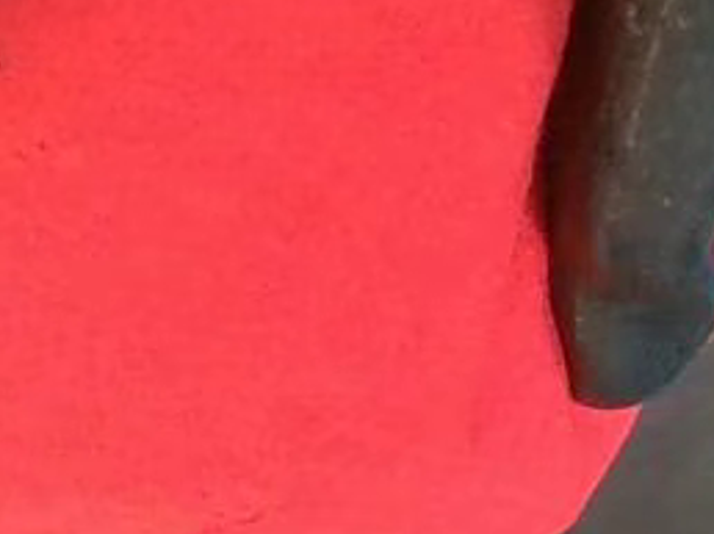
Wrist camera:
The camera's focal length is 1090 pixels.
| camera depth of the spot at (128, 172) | 5.8 cm |
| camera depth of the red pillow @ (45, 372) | 6.4 cm |
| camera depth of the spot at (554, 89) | 6.2 cm |
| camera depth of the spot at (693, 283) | 7.4 cm |
